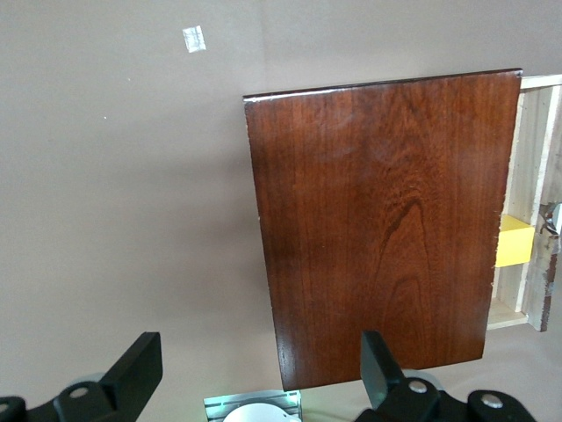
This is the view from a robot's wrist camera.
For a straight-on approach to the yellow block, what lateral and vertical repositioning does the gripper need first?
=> Adjust 29.5 cm right and 1.7 cm up.
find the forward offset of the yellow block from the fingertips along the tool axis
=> 25.3 cm from the fingertips.
